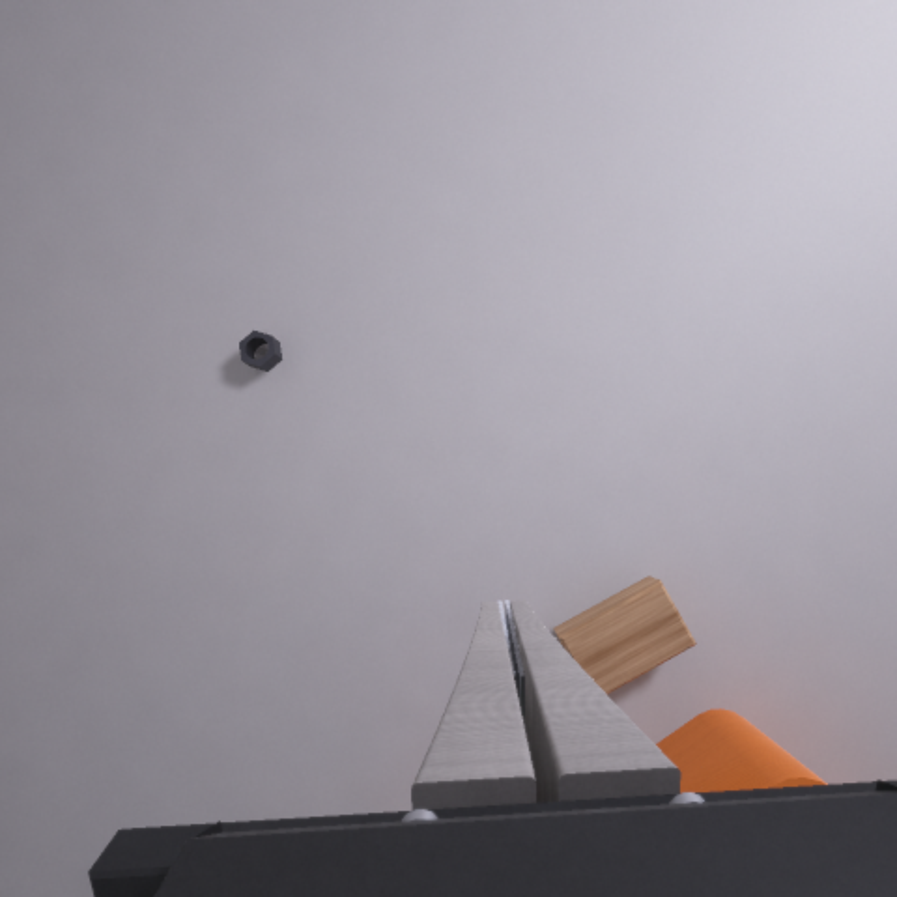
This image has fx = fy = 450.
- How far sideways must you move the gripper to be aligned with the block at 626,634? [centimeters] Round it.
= 6 to the right
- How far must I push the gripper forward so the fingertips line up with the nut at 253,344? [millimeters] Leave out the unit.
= 111
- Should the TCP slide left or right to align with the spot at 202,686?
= left
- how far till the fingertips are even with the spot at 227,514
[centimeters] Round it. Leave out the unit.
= 9
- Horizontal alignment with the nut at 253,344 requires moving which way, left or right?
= left
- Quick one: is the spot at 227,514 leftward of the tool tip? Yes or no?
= Yes
